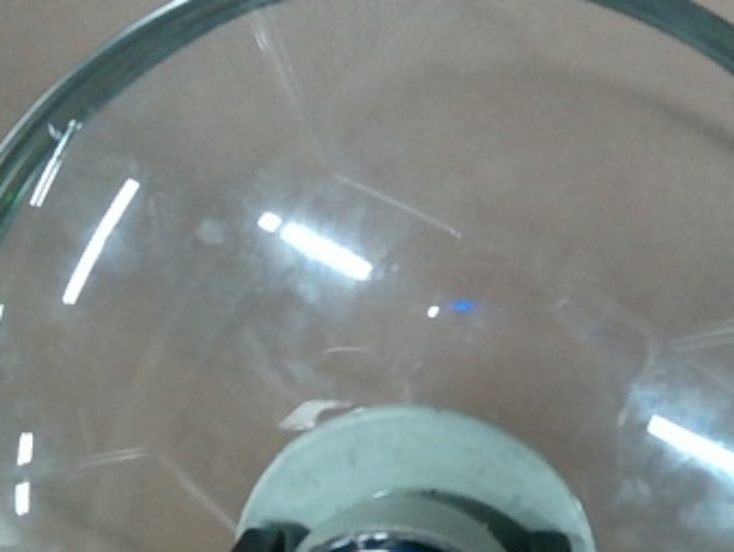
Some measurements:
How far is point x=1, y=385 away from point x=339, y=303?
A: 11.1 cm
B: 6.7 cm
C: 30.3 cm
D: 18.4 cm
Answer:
A
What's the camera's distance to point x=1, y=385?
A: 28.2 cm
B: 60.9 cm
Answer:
A
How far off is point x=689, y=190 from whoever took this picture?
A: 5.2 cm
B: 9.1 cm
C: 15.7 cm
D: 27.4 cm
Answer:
D
